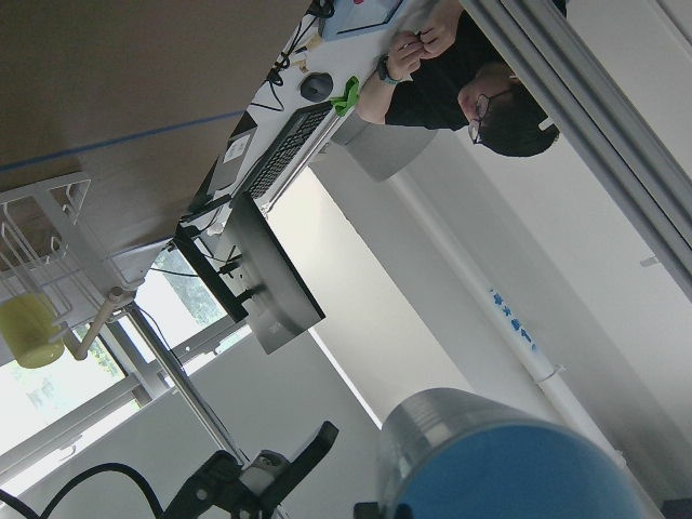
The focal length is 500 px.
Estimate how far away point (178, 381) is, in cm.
131.2
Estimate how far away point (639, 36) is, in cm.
202.6
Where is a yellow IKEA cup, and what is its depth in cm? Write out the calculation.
Pixel: (27, 329)
Endpoints: (17, 296), (43, 366)
Size in pixels = √((43 - 17)² + (366 - 296)²) = 75 px
Actual size ≈ 10.1 cm
Distance = focal length × actual size / size in pixels = 500 × 10.1 / 75 = 67.3 cm
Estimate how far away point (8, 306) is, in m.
0.667
